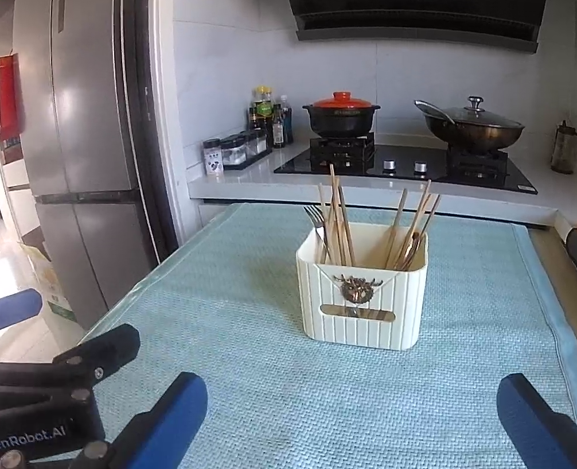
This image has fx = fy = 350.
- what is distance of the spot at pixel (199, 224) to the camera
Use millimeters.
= 1105
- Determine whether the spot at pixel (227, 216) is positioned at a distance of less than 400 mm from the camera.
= No.
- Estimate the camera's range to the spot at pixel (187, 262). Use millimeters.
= 718
